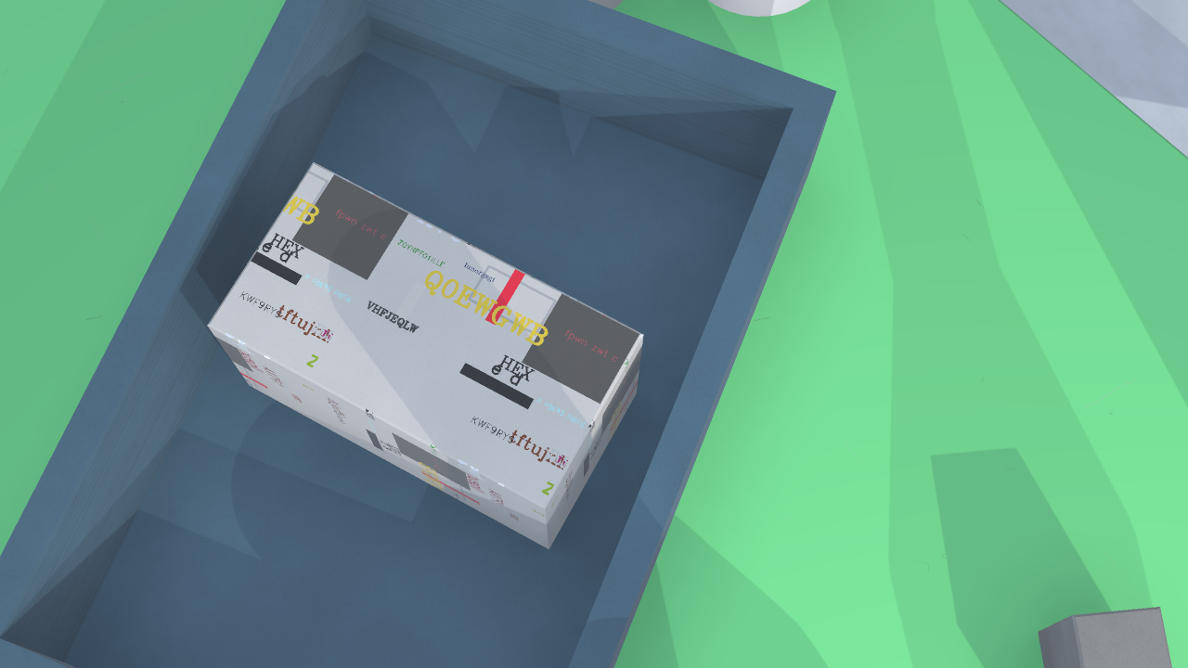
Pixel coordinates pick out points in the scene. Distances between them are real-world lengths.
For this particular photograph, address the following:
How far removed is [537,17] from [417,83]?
0.284ft

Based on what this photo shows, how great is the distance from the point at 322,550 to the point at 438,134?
0.174 meters

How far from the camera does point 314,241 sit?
0.579 metres

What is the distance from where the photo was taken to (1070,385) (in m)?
0.650

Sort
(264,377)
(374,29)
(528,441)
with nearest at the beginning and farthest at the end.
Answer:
(528,441)
(264,377)
(374,29)

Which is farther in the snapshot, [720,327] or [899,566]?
[899,566]

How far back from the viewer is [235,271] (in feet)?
2.080

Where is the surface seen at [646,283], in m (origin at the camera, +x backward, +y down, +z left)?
(-0.658, -0.020, -0.021)

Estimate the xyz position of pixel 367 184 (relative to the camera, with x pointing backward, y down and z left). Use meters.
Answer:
(-0.670, -0.060, 0.091)

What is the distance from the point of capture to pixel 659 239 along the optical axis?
66.4 centimetres

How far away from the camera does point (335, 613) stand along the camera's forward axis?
619 mm

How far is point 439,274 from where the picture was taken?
57.6 centimetres

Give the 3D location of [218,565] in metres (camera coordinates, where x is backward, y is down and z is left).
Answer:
(-0.624, 0.086, 0.140)

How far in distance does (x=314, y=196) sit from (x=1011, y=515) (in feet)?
0.940

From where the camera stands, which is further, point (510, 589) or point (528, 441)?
point (510, 589)

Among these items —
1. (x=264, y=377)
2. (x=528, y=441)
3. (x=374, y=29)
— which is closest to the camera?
(x=528, y=441)

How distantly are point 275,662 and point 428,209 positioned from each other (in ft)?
0.610

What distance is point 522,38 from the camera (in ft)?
2.089

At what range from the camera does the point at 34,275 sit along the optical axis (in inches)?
26.00

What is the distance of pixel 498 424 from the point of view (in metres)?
0.560

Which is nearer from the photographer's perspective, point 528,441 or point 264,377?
point 528,441

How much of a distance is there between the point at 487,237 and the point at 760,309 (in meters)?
0.112

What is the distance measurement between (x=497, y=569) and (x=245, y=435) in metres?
0.110
